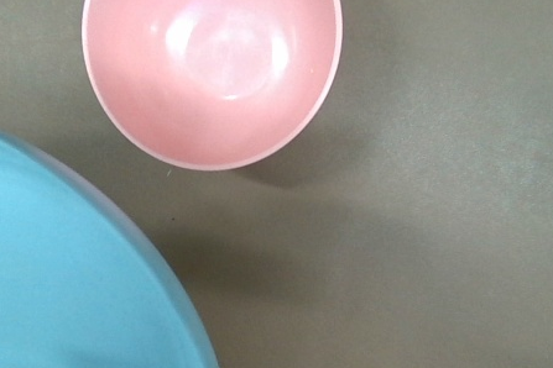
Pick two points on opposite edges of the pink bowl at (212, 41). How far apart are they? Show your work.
Actual span ≈ 13.2 cm
Edge pixels: (84, 58), (338, 58)
Span in the image = 338 − 84 = 254 px
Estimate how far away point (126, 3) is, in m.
0.259
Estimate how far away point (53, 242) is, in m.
0.166
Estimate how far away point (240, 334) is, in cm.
33.0
